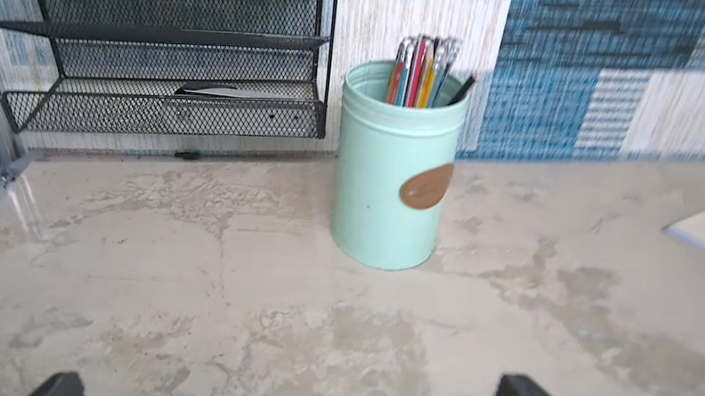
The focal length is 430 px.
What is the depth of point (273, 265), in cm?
40.3
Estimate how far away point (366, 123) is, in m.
0.35
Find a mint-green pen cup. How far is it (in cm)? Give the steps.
Pixel: (394, 178)
Edge pixels: (338, 153), (449, 179)
Size in the image = √((449 − 338)² + (179 − 153)²) = 114 px
Actual size ≈ 9.6 cm
Depth = focal length × actual size / size in the image = 430 × 9.6 / 114 = 36.2 cm
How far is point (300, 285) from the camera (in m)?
0.38
